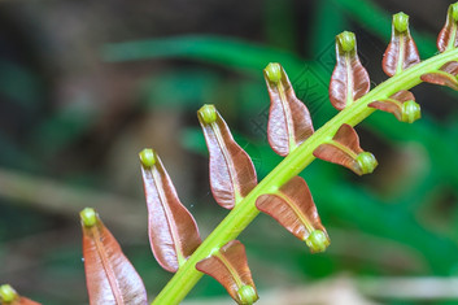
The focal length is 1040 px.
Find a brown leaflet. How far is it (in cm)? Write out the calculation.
Position in the image: (166, 216)
Endpoints: (148, 149), (179, 266)
Span in the image = sqrt((179 - 148)^2 + (266 - 149)^2) = 121 px
Actual span: about 3.1 cm
Distance = focal length * actual span / span in the image = 1040 * 3.1 / 121 = 26.6 cm
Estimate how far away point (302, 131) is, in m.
0.264
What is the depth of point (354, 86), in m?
0.261
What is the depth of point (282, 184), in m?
0.255
